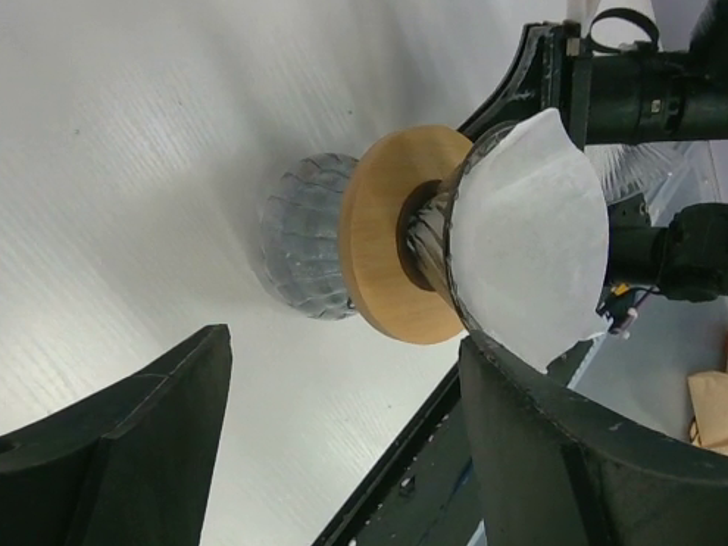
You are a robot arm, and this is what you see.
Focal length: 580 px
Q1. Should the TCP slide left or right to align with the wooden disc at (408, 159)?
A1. right

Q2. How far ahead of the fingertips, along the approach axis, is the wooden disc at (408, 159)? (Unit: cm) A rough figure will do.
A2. about 15 cm

